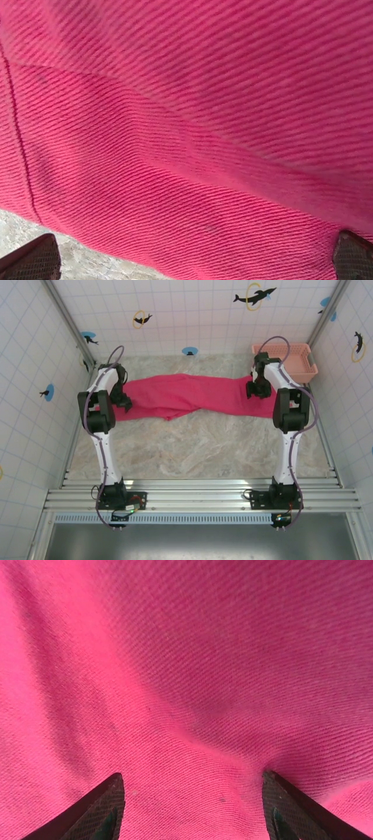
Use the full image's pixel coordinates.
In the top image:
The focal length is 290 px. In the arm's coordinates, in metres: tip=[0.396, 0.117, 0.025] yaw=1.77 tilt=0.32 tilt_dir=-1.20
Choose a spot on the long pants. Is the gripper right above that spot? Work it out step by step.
Long pants: at (214, 102)
Where the gripper would land: (206, 221)
Offset right in the picture ≈ 0.004 m
Offset up in the picture ≈ 0.050 m
Picture right, in the arm's axes = (cos(yaw), sin(yaw)) = (cos(1.77), sin(1.77)) = (-0.198, 0.980)
Picture up, in the arm's axes = (-sin(yaw), cos(yaw)) = (-0.980, -0.198)
Move = offset right · picture right + offset up · picture up = 0.004 · (-0.198, 0.980) + 0.050 · (-0.980, -0.198) = (-0.050, -0.006) m
Target = tip + move = (0.396, 0.117) + (-0.050, -0.006) = (0.346, 0.111) m
Distance to move = √((-0.050)² + (-0.006)²) = 0.050 m
Lined up (within 0.02 m)? 0.050 ≥ 0.02, so no
